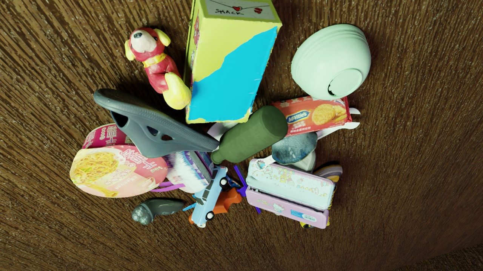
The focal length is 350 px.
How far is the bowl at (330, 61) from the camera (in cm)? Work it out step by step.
Opposite edges: (291, 62), (370, 61)
Actual span across the line of sight ≈ 14.6 cm
Span in pixels = √((370 - 291)² + (62 - 61)²) = 79 px
Distance from the camera = focal length · actual span / span in pixels = 350 · 14.6 / 79 = 64.7 cm
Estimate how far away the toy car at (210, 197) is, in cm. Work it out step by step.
Opposite edges: (222, 166), (198, 226)
Actual span across the line of sight ≈ 15.5 cm
Span in pixels = √((222 - 198)² + (226 - 166)²) = 65 px
Distance from the camera = focal length · actual span / span in pixels = 350 · 15.5 / 65 = 83.5 cm
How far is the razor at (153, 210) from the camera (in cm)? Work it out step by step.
Opposite edges: (133, 219), (179, 199)
Actual span across the line of sight ≈ 13.2 cm
Span in pixels = √((179 - 133)² + (219 - 199)²) = 50 px
Distance from the camera = focal length · actual span / span in pixels = 350 · 13.2 / 50 = 92.4 cm
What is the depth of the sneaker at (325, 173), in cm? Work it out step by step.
Opposite edges: (329, 163), (313, 227)
Actual span across the line of sight ≈ 19.5 cm
Span in pixels = √((329 - 313)² + (227 - 163)²) = 66 px
Distance from the camera = focal length · actual span / span in pixels = 350 · 19.5 / 66 = 103.4 cm
